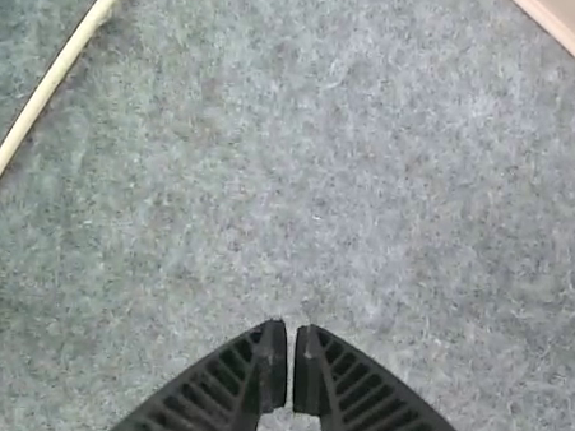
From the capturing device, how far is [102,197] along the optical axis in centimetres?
25.7

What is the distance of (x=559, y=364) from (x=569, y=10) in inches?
5.90

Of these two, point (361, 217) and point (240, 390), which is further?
point (361, 217)

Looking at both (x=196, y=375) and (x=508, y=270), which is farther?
(x=508, y=270)

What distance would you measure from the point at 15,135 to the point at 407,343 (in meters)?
0.19

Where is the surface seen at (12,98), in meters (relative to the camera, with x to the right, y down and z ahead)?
(-0.116, -0.049, 0.258)

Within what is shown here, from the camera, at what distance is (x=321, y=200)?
0.827 ft

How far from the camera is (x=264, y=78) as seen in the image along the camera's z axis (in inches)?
9.95

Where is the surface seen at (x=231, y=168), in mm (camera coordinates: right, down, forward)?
(-24, -20, 254)

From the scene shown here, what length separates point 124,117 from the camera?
0.841 feet

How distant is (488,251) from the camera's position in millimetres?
248

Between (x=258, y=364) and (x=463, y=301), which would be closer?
(x=258, y=364)

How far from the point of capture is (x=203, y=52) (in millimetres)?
254

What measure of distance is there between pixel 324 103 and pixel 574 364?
0.16 m

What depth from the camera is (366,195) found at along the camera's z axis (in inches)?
9.88

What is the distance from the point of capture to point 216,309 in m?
0.26

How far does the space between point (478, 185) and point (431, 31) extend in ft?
0.23
